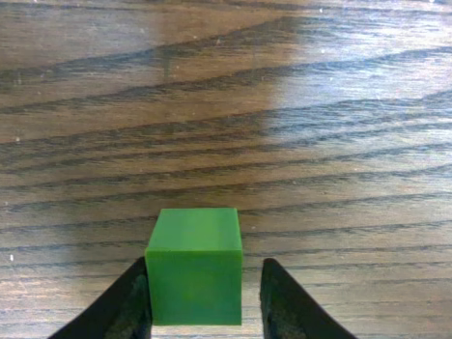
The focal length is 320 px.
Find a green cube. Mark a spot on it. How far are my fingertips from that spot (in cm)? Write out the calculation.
Where the fingertips would meet: pixel (210, 274), depth ≈ 9.9 cm
Green cube: pixel (194, 251), depth ≈ 8.1 cm
Forward = object depth − fingertip depth = 8.1 − 9.9 = -1.8 cm
Right of the fingertips ≈ -0.4 cm
Down from the fingertips ≈ -1.2 cm
Straight-line distance = √(forward² + right² + down²) = √((-1.8)² + (-0.4)² + (-1.2)²) = 2.2 cm
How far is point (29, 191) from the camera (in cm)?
10.6
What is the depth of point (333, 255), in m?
0.112
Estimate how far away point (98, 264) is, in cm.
11.5
